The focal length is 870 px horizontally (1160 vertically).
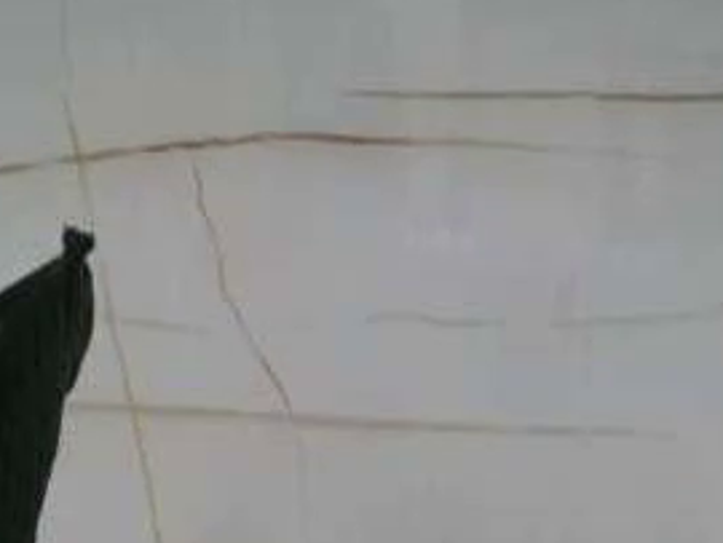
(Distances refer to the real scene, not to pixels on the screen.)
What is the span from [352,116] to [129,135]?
0.303 ft

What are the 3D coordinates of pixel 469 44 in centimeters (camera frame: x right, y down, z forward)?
(4.8, -7.5, 38.0)

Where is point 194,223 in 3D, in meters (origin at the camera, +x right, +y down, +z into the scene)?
(-0.060, -0.013, 0.314)

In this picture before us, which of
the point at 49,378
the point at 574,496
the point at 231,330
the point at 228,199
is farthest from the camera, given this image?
the point at 228,199

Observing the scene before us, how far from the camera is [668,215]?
0.29m

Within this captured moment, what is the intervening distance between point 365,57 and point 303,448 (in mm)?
179

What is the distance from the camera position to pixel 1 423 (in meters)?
0.09

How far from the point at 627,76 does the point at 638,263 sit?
95 mm

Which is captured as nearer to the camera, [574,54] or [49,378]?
[49,378]

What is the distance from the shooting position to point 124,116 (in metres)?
0.37

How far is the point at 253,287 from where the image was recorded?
0.939 ft

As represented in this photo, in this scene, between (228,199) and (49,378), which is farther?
(228,199)

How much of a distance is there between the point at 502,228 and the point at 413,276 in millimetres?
34

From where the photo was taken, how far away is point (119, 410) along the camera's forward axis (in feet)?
0.84

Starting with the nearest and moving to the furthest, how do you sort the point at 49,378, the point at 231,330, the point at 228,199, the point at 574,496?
the point at 49,378 < the point at 574,496 < the point at 231,330 < the point at 228,199

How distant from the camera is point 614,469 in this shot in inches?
8.79

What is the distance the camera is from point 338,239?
0.981 feet

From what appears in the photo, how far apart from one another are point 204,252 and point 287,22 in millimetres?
138

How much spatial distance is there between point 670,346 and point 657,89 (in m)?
0.12

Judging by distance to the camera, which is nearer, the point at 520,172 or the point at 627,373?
the point at 627,373

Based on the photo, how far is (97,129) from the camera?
14.31 inches

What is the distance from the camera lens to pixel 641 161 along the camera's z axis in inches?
12.21

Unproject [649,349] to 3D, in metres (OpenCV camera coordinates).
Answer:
(0.084, 0.017, 0.249)
